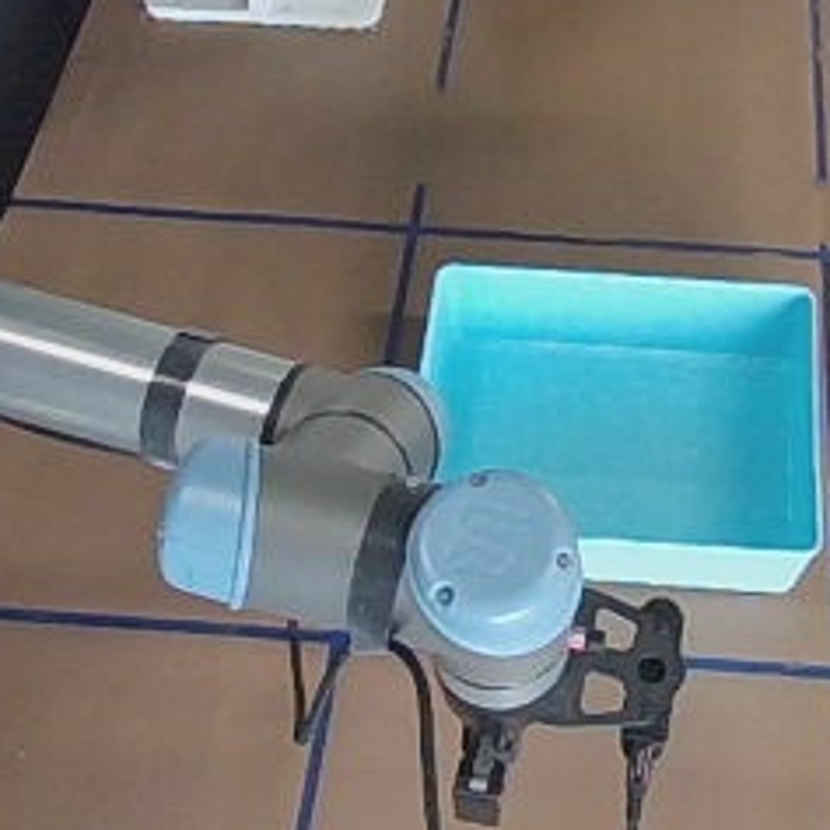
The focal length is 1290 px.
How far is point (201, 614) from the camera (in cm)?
103.4
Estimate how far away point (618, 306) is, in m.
1.140
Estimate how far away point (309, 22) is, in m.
1.408
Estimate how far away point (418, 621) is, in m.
0.577
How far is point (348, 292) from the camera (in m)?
1.213
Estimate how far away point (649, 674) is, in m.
0.685
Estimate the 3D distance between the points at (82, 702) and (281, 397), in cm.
44.4
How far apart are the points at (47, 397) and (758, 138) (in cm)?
79.5
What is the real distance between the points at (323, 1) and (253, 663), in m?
0.725
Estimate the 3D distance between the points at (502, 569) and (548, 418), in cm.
57.4
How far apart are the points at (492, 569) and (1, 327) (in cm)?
34.6
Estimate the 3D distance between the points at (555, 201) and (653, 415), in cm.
26.0
